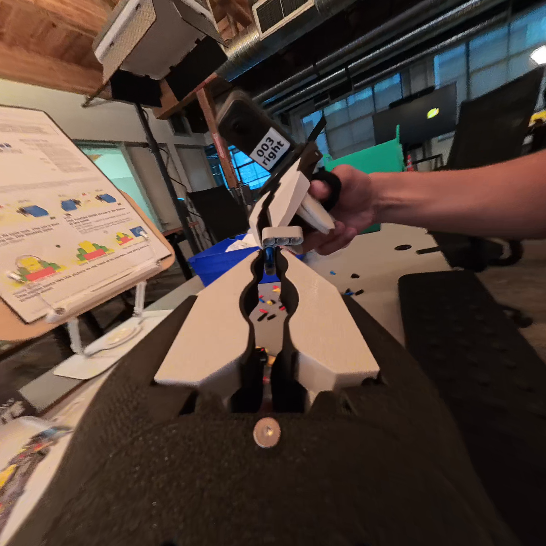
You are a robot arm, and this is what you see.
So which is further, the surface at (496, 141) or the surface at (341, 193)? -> surface at (496, 141)
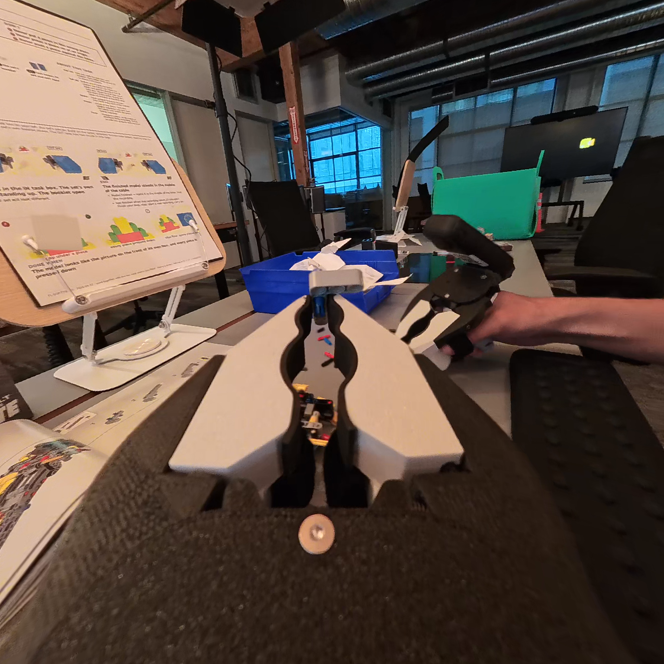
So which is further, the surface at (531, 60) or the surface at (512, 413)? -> surface at (531, 60)
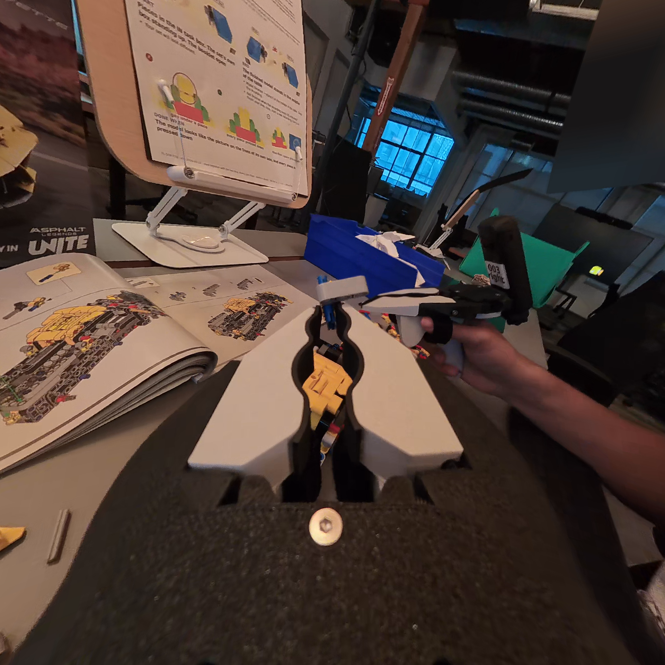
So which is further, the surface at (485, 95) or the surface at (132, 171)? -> surface at (485, 95)
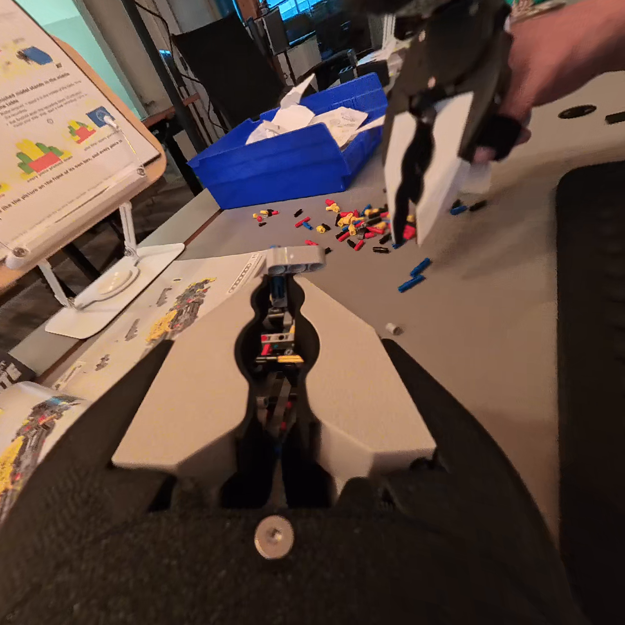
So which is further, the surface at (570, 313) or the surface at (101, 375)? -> surface at (101, 375)
